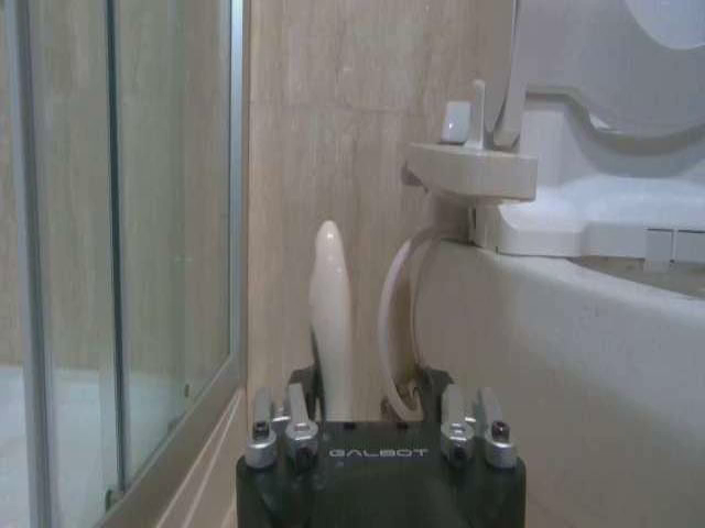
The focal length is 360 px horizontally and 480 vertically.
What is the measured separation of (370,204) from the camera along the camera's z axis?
716 mm

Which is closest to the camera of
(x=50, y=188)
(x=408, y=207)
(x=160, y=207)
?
(x=50, y=188)

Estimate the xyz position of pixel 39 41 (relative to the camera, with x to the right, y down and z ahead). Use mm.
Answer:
(-276, -149, 303)

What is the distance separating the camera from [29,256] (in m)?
0.309

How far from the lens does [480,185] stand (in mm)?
259

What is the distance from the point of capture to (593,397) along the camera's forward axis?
251mm

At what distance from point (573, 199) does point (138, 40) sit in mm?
543

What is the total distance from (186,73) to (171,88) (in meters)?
0.057

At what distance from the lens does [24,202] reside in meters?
0.302

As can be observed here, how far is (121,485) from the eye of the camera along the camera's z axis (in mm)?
435

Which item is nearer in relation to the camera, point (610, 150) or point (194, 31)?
point (610, 150)

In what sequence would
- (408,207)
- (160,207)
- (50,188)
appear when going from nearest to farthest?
(50,188), (160,207), (408,207)

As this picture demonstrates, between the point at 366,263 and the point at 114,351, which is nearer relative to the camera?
the point at 114,351

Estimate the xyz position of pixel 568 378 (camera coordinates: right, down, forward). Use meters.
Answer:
(0.158, 0.061, 0.270)

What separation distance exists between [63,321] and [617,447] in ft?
1.575

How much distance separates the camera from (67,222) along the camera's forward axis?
338mm

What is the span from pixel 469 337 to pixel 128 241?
432mm

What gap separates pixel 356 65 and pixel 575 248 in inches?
19.16

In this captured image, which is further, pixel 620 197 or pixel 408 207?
pixel 408 207

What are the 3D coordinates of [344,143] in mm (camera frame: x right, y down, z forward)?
(-32, -191, 707)

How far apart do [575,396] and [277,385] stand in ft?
1.916

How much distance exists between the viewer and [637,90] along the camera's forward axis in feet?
1.338

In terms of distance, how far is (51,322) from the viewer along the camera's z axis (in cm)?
33.6
